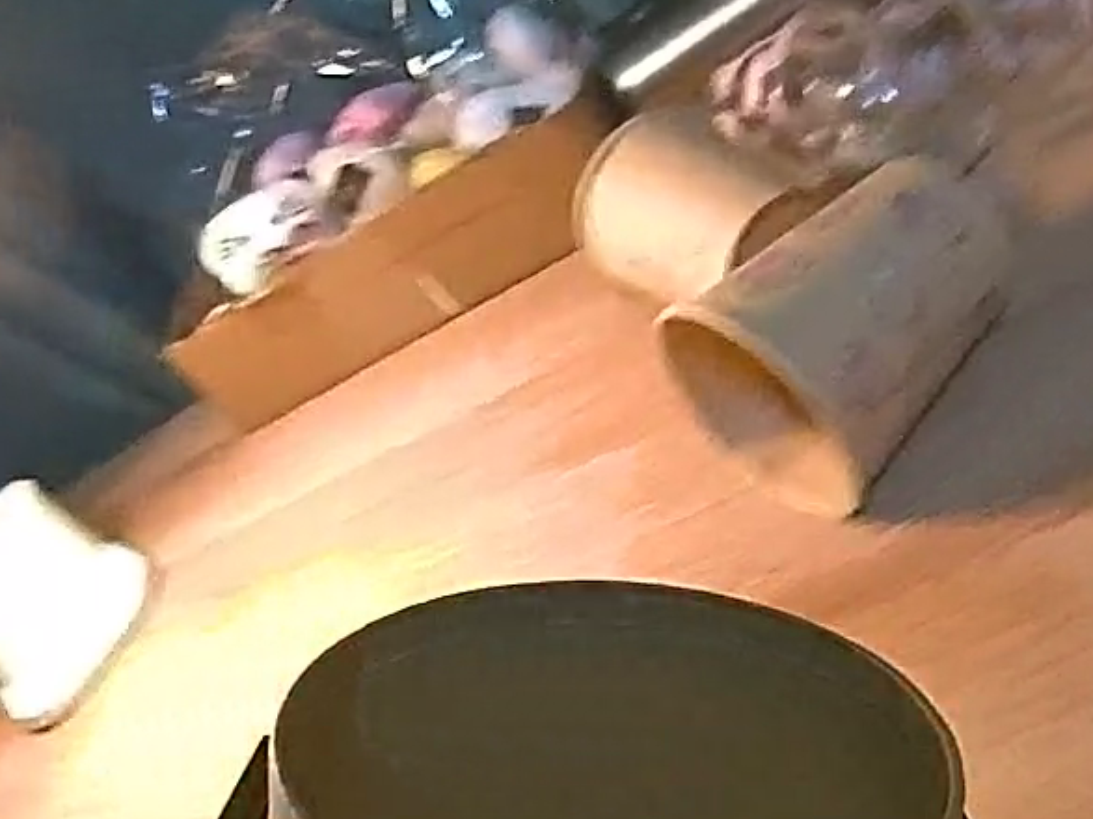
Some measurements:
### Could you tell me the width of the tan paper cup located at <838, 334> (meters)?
0.059 meters

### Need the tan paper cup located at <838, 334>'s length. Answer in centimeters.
10.5 centimeters

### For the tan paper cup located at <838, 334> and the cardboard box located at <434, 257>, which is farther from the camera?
the cardboard box

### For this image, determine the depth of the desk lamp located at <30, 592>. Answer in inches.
20.6 inches

